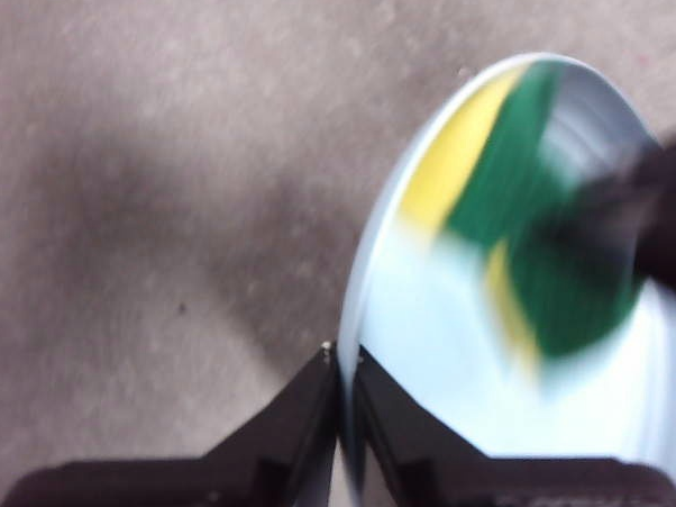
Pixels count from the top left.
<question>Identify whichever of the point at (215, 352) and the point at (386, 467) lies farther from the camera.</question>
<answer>the point at (215, 352)</answer>
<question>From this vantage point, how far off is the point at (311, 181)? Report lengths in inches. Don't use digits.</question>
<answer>eleven inches</answer>
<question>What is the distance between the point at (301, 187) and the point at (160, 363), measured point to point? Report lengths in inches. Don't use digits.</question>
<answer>five inches</answer>
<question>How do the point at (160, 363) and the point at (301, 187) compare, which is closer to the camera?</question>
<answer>the point at (160, 363)</answer>
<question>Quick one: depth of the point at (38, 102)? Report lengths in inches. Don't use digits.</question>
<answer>ten inches</answer>
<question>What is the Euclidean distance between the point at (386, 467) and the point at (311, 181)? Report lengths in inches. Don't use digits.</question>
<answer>nine inches</answer>
